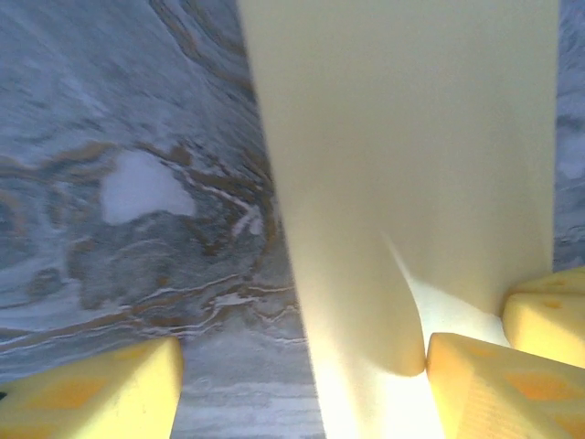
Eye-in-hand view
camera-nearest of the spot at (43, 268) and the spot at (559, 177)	spot at (43, 268)
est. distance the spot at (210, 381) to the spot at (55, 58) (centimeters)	9.1
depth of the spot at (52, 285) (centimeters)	8.8
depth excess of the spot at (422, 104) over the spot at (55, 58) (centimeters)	2.0
